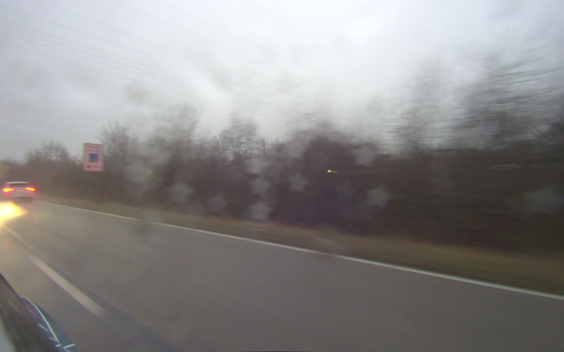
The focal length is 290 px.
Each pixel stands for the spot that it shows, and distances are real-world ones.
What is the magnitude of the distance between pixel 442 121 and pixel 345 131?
13.5 ft

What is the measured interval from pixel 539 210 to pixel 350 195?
6657mm

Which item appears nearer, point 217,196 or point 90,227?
point 90,227

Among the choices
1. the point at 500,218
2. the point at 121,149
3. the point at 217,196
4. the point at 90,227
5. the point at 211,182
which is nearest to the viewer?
the point at 500,218

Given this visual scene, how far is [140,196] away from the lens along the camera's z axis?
20.5 m

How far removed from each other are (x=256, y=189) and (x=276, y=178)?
1.21 meters

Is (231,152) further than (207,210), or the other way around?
(231,152)

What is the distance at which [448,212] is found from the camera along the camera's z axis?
8980mm

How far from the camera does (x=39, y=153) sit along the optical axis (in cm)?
5325

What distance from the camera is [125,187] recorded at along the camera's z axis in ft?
81.7

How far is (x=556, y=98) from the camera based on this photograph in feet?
31.5

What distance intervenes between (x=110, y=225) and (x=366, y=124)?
13.1 m

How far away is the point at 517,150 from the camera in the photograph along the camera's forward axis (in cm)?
916

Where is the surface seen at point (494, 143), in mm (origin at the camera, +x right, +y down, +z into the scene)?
(7827, -1091, 10576)

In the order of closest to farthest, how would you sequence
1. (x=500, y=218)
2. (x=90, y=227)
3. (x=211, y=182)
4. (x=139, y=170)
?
1. (x=500, y=218)
2. (x=90, y=227)
3. (x=211, y=182)
4. (x=139, y=170)

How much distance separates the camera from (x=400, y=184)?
9.70 m

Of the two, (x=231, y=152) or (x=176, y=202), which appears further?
(x=231, y=152)

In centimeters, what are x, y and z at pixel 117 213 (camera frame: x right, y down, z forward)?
(-791, 187, 1446)

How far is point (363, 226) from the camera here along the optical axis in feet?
32.0

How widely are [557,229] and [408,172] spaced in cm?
365

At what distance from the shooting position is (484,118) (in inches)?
396

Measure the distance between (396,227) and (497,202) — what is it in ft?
9.13

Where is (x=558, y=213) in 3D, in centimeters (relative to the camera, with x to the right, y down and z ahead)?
(696, 94, 727)
